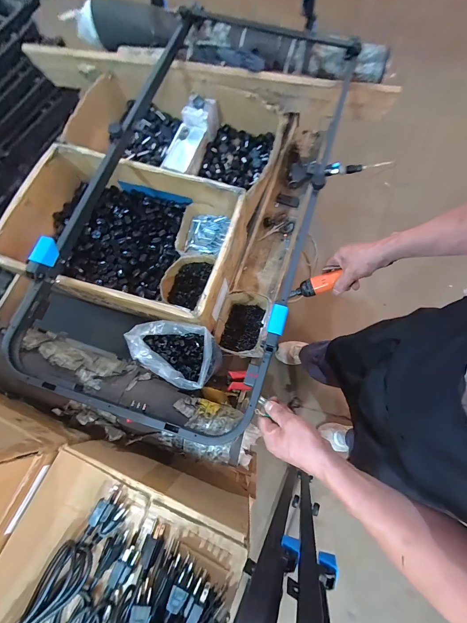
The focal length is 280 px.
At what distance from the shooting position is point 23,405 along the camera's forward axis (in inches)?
22.78

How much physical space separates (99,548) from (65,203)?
2.729ft

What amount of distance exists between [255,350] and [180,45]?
0.923 metres

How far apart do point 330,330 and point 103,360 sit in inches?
45.38

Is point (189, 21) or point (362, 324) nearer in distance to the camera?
point (189, 21)

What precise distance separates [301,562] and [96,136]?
1.185m

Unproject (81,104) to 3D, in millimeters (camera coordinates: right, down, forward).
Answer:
(-441, -606, 872)

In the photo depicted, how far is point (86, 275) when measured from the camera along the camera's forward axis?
0.784 m

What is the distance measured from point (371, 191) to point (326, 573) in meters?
1.507

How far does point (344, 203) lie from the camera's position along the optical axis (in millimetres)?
1428

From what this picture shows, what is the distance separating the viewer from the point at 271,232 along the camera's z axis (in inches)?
34.79

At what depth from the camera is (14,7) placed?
1.283 m

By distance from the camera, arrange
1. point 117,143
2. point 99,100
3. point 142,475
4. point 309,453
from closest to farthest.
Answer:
1. point 309,453
2. point 142,475
3. point 117,143
4. point 99,100

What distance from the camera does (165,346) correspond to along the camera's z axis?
64.1cm

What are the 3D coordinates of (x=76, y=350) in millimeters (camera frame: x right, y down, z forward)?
(-319, 82, 598)

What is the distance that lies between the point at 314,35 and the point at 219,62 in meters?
0.274

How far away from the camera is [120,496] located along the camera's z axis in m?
0.445

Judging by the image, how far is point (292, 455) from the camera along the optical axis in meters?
0.422

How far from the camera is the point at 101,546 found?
0.438m

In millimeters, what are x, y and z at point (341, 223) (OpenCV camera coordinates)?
(597, -477, 1502)

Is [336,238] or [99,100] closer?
[99,100]

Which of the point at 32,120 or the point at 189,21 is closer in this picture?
the point at 189,21

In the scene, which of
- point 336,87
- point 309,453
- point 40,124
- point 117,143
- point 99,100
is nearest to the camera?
point 309,453
